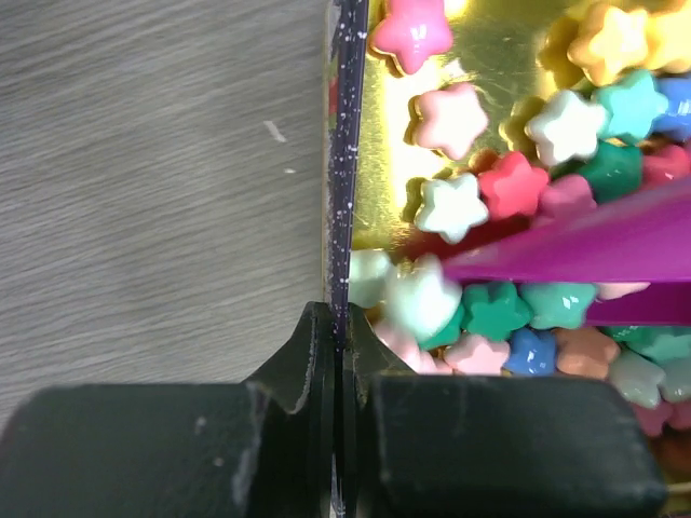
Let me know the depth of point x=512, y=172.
15.7 centimeters.

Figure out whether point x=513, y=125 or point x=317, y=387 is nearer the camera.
Point x=317, y=387.

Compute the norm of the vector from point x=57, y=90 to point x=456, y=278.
18.5 centimeters.

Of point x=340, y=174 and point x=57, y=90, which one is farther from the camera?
Point x=57, y=90.

